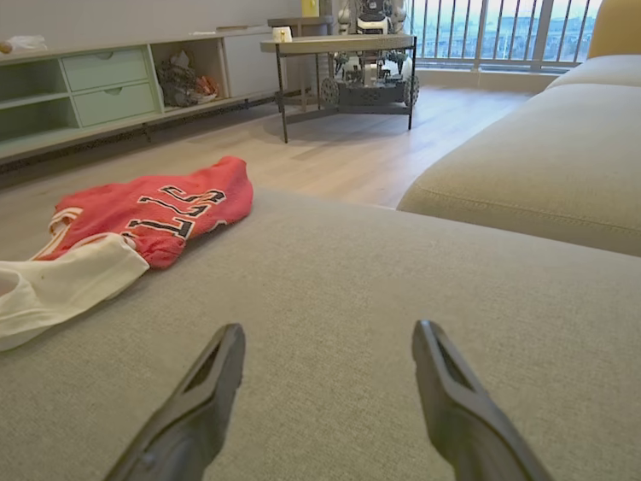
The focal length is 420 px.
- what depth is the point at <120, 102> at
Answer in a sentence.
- The point at <120, 102> has a depth from the camera of 7.1 ft.
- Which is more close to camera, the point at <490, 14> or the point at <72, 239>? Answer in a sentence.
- Between the point at <490, 14> and the point at <72, 239>, the one that comes first in depth is the point at <72, 239>.
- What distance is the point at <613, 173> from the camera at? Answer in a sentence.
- The distance between the lens and the point at <613, 173> is 2.0 ft.
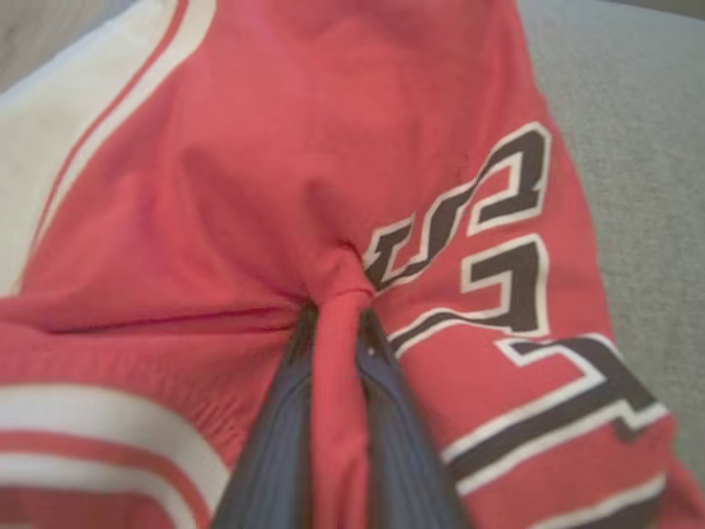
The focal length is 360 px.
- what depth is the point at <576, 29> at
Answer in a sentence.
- The point at <576, 29> has a depth from the camera of 0.4 ft.
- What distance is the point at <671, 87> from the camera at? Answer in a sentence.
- The distance between the lens and the point at <671, 87> is 0.4 ft.
